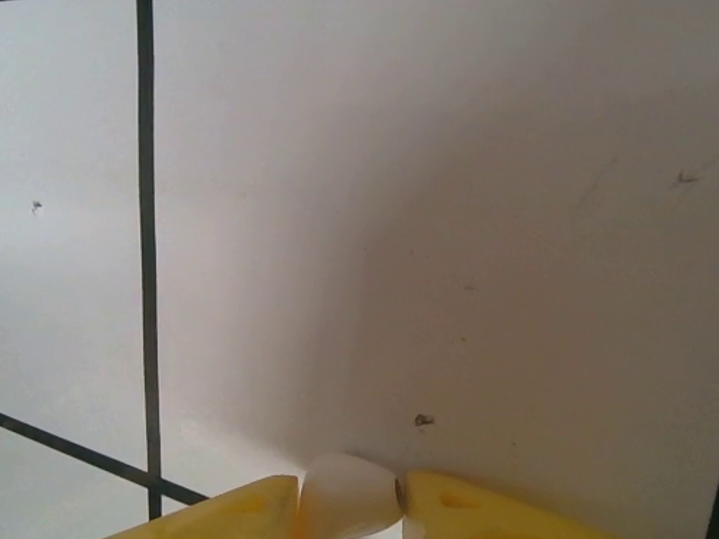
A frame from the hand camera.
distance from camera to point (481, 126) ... 79 mm.
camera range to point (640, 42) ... 70 mm.
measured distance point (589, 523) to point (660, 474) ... 13 mm.
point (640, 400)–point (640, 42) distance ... 45 mm.
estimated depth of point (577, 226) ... 76 mm.
